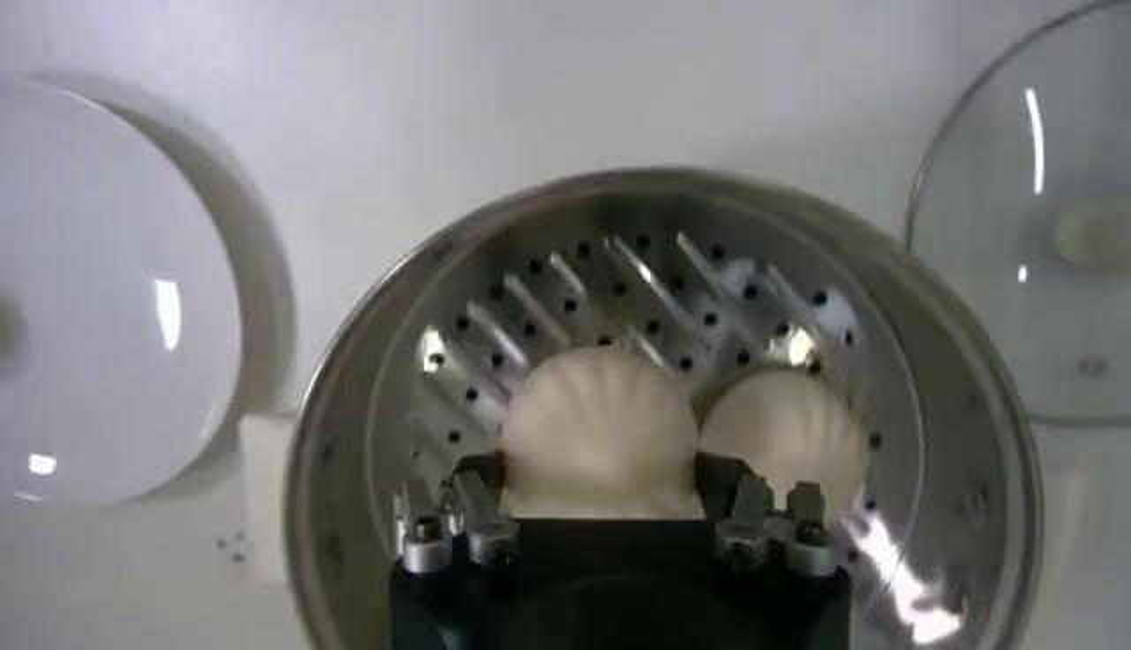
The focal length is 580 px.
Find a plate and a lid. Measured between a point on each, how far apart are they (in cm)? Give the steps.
Plate: at (119, 306), depth ≈ 44.5 cm
Lid: at (1018, 226), depth ≈ 40.2 cm
Offset across the image ≈ 66.7 cm
Depth offset = 44.5 − 40.2 = 4.3 cm
Straight-line distance = √(offset across the image² + depth offset²) = √(66.7² + 4.3²) = 66.8 cm
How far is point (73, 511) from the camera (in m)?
0.49
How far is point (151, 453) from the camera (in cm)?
46.1
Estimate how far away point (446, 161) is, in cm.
41.5
